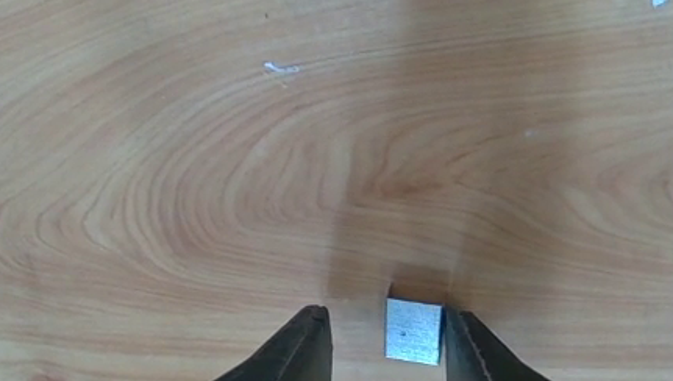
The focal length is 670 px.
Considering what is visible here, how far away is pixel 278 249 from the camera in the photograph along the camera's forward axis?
15.2 cm

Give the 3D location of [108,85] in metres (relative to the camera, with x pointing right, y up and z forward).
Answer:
(-0.047, 0.022, 0.146)

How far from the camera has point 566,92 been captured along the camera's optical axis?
119mm

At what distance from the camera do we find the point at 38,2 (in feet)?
0.468

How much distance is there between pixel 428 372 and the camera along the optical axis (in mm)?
155

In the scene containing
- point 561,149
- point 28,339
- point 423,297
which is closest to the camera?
point 561,149

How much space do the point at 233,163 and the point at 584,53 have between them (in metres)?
0.074

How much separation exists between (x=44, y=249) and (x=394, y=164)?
0.311 ft

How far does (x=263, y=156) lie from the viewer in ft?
0.470

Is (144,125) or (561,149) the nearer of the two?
(561,149)

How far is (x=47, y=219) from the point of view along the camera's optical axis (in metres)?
0.168

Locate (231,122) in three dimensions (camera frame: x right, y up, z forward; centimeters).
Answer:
(-2.1, 1.4, 14.2)

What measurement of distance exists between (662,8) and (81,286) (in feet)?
0.480

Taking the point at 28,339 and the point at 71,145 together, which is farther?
the point at 28,339

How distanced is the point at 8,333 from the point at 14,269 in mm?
25

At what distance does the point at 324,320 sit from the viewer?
0.134 meters

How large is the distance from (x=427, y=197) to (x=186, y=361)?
3.27 inches

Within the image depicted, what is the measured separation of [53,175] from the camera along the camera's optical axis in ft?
0.530

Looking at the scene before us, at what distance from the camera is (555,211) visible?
0.129 m

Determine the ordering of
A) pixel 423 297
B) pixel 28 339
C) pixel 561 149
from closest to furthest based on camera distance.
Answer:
pixel 561 149 → pixel 423 297 → pixel 28 339

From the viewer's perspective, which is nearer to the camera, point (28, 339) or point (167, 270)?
point (167, 270)

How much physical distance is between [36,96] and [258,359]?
0.274ft

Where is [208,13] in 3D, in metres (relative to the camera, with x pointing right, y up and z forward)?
(-0.024, 0.033, 0.133)
